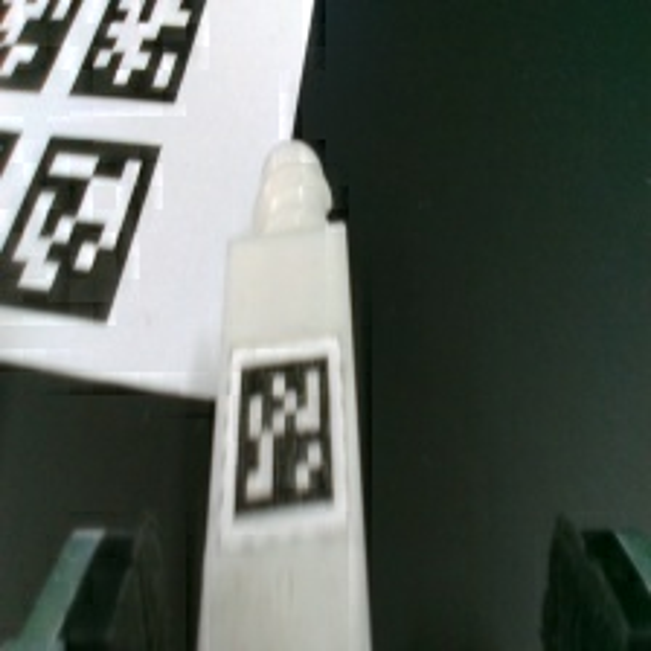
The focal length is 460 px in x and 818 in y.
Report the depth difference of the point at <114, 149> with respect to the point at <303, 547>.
9.1 cm farther.
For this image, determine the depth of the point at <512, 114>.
The point at <512, 114> sits about 17.2 cm away.
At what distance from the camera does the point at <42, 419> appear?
Estimated at 13.8 cm.
